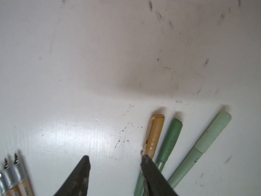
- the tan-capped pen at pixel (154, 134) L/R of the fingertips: right
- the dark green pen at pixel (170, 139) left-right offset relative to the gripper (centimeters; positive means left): -7.4
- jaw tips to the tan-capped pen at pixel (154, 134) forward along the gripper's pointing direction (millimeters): 49
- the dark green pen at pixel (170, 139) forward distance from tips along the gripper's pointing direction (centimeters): 4.7
